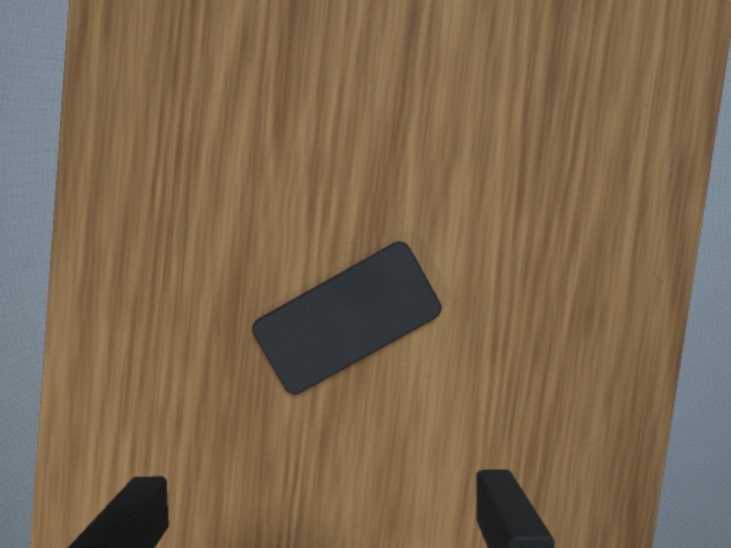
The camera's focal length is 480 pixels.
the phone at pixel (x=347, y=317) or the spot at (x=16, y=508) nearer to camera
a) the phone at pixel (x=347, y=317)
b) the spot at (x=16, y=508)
a

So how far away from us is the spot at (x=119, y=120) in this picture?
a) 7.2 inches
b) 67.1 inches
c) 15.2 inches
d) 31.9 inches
c

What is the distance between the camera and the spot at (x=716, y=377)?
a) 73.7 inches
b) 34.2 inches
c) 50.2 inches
c

